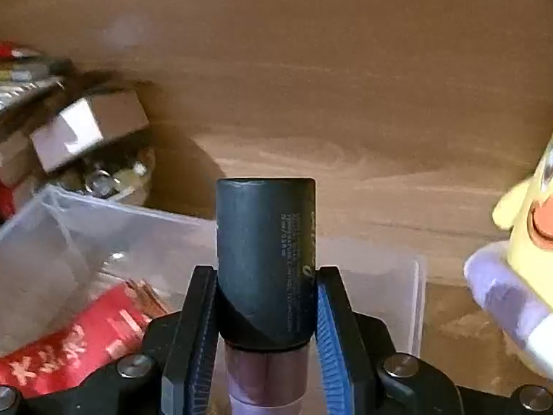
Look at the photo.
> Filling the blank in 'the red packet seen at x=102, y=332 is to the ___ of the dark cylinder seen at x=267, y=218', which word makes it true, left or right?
left
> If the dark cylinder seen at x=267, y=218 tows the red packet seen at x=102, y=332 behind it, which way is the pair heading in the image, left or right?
right
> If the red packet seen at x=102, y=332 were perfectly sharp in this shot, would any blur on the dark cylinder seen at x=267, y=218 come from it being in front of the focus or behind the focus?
in front of the focus
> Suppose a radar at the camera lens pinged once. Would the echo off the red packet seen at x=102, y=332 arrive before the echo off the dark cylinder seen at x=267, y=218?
no
